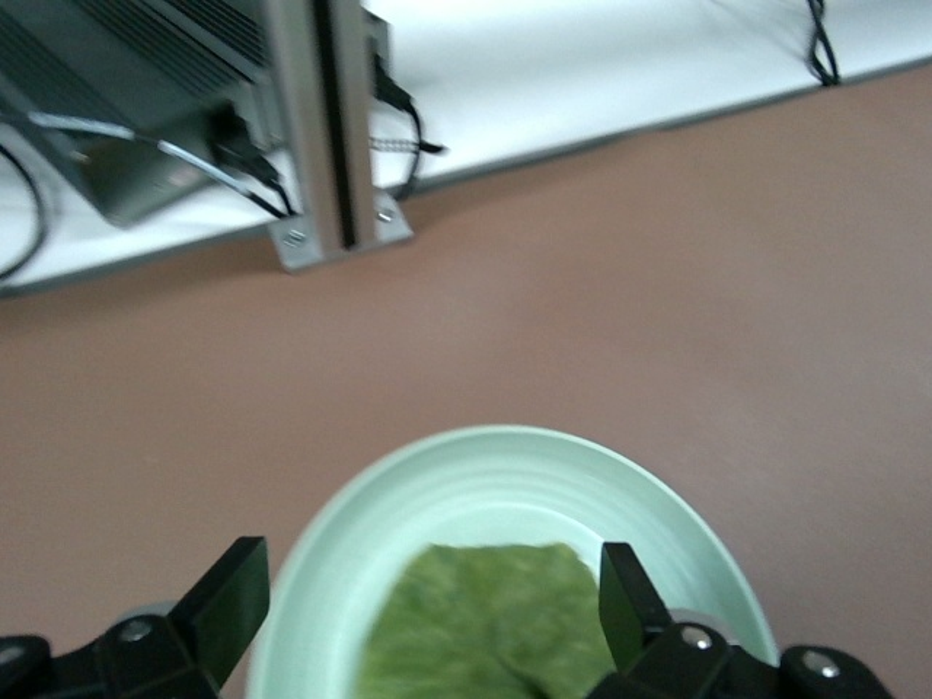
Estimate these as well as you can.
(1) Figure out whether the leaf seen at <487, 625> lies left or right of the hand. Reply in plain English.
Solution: For the leaf seen at <487, 625>, it's right.
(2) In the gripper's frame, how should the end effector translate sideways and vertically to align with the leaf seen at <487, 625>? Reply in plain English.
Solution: You'd move 1.7 centimetres to the right and 5.3 centimetres down.
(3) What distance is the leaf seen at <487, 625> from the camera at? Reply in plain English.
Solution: Looks like 22.9 centimetres.
